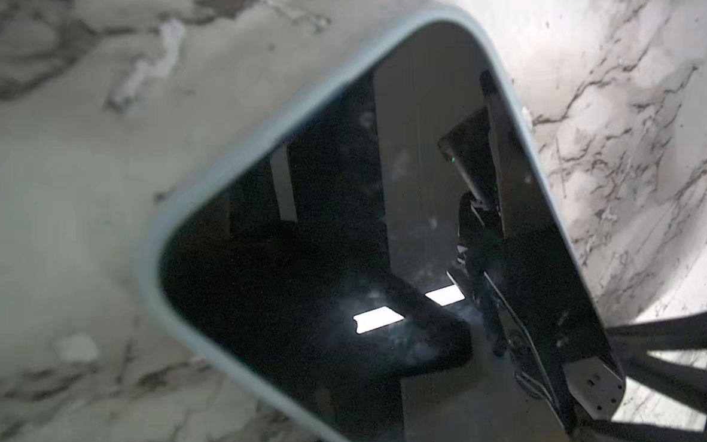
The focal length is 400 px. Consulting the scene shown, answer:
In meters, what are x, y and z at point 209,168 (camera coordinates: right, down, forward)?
(-0.023, -0.008, 0.077)

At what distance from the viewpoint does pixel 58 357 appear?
7.5cm

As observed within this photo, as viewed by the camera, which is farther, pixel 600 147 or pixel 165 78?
pixel 600 147

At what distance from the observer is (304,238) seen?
8.0 cm

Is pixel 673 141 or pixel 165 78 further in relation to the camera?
pixel 673 141

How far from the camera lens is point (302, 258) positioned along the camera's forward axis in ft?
0.264

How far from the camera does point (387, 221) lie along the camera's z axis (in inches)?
3.33

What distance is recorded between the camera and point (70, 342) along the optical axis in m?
0.075

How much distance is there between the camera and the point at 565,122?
11.2 centimetres

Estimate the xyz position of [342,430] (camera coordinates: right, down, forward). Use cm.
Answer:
(-0.1, 4.3, 9.1)

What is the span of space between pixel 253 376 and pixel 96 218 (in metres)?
0.036

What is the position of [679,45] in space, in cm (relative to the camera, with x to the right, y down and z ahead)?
(12.3, -6.3, 12.9)

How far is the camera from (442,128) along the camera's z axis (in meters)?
0.086

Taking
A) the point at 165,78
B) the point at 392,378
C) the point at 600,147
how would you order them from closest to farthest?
the point at 165,78
the point at 392,378
the point at 600,147

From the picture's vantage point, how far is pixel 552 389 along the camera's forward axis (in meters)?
0.112

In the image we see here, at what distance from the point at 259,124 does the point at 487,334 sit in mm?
71

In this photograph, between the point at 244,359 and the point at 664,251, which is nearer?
the point at 244,359

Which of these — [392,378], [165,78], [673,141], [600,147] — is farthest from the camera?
[673,141]

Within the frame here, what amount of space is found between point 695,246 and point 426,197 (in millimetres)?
180

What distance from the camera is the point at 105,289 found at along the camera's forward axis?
75 mm

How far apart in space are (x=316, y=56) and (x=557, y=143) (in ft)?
0.249

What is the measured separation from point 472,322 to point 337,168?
50 mm
